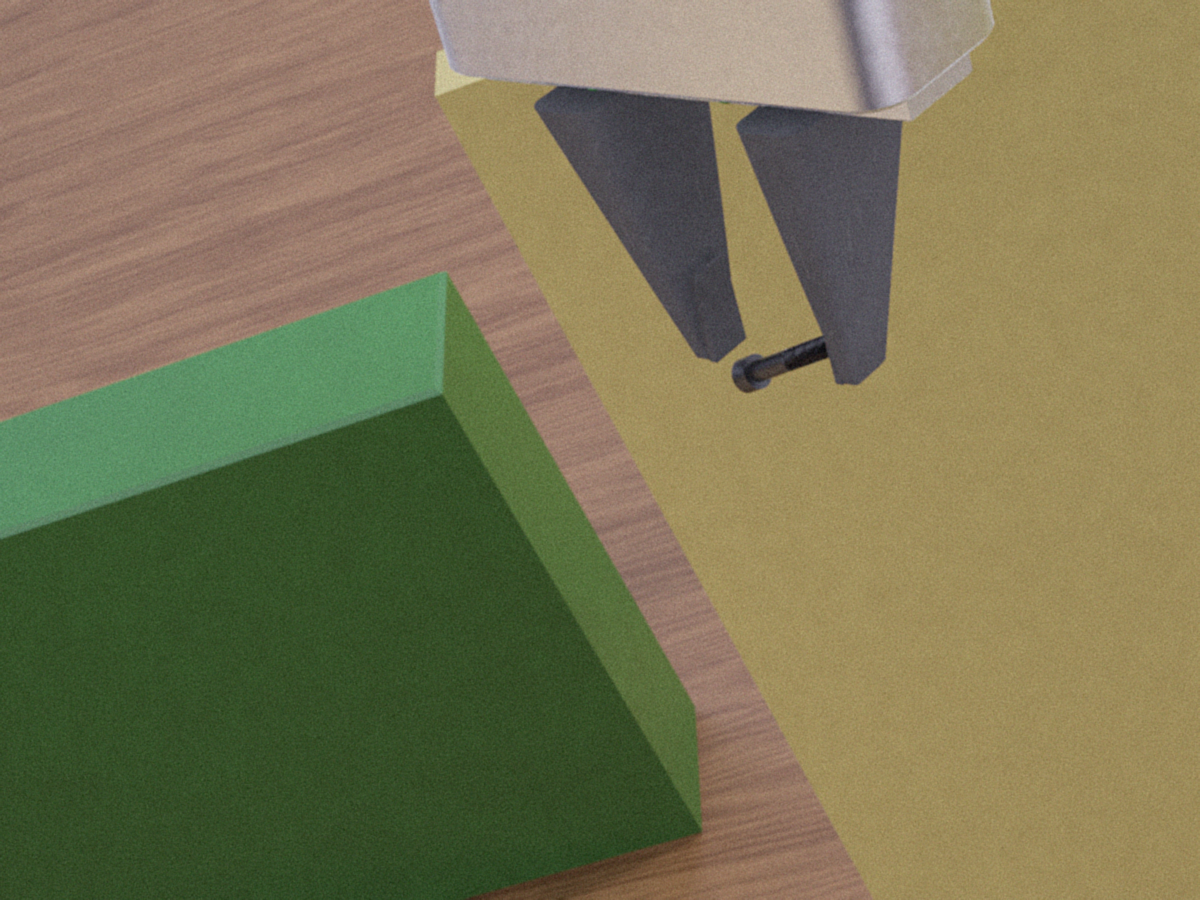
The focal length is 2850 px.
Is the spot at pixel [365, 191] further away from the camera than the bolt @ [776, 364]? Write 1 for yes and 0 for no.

1

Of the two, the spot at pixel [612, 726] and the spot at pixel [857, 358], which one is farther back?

The spot at pixel [612, 726]

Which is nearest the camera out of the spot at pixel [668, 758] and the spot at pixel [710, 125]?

The spot at pixel [710, 125]

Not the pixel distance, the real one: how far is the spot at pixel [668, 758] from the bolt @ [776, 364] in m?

Approximately 1.55 m

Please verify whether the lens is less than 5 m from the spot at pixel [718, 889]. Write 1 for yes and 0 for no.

1

